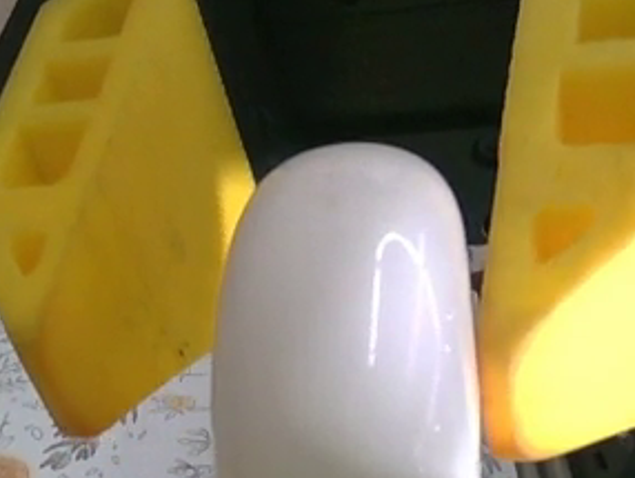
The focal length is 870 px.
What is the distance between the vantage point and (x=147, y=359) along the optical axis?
10.4 centimetres

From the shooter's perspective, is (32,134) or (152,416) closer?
(32,134)

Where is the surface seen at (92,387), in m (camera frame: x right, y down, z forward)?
(-0.024, 0.016, 0.093)

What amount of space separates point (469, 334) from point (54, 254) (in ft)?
0.150

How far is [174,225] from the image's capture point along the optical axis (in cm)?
11.3

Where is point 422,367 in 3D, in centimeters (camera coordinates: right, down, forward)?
(0.8, 1.0, 6.4)

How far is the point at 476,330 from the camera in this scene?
0.070 m

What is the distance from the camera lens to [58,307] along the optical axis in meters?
0.089

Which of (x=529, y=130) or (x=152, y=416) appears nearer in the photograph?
(x=529, y=130)

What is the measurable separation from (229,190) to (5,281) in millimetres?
44

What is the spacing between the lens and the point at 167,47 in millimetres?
114

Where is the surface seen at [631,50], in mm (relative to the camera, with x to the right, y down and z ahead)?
(30, -18, 82)

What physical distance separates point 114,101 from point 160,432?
14.33 inches

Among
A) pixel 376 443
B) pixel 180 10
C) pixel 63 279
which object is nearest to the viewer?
pixel 376 443

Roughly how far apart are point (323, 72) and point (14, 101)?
0.055 m

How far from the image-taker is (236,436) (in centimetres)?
6.5

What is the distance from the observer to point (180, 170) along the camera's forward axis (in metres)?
0.115

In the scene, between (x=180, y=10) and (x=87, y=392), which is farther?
(x=180, y=10)

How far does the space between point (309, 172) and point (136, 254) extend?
0.038m

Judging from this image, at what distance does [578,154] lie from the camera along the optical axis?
76 millimetres

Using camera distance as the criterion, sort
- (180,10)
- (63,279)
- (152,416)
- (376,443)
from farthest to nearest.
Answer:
1. (152,416)
2. (180,10)
3. (63,279)
4. (376,443)

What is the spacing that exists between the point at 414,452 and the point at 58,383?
1.66 inches

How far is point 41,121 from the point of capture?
10.6 centimetres
